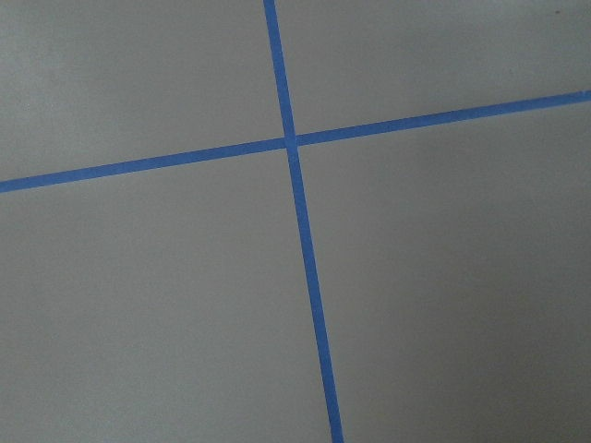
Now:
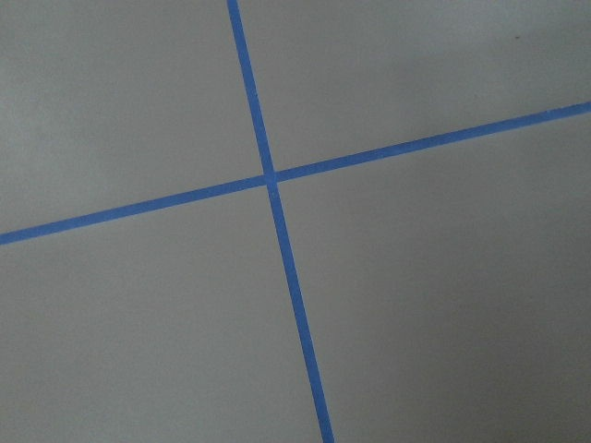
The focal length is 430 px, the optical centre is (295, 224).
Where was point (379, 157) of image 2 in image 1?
[405, 127]
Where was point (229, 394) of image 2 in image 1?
[235, 359]
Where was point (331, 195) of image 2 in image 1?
[352, 163]
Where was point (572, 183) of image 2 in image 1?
out of view
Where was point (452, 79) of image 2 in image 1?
[487, 51]
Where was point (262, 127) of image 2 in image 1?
[286, 88]
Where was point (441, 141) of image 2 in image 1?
[470, 115]
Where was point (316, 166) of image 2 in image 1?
[339, 132]
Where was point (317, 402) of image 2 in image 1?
[324, 373]
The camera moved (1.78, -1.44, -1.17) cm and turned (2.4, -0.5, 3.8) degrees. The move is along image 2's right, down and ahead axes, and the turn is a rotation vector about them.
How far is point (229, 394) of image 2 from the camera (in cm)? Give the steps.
In image 1: (235, 359)
Lens distortion: small
With the camera's turn undone = (235, 359) rotated by (-2.4, 0.5, -3.8) degrees = (248, 383)
Shift in x = 248 − 229 = 19 px
Pixels from centre = 248 − 295 = -47 px
Depth = (focal length × move right − pixels from centre × move ahead) ÷ shift = (430 × 1.78 − (-47) × (-1.17)) ÷ 19 = (765.4 − 54.99) ÷ 19 = 710.41 ÷ 19 = 37.4 cm
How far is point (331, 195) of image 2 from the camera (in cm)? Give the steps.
In image 1: (352, 163)
Lens distortion: small
With the camera's turn undone = (352, 163) rotated by (-2.4, 0.5, -3.8) degrees = (352, 177)
Shift in x = 352 − 331 = 21 px
Pixels from centre = 352 − 295 = 57 px
Depth = (focal length × move right − pixels from centre × move ahead) ÷ shift = (430 × 1.78 − 57 × (-1.17)) ÷ 21 = (765.4 − (-66.69)) ÷ 21 = 832.09 ÷ 21 = 39.6 cm
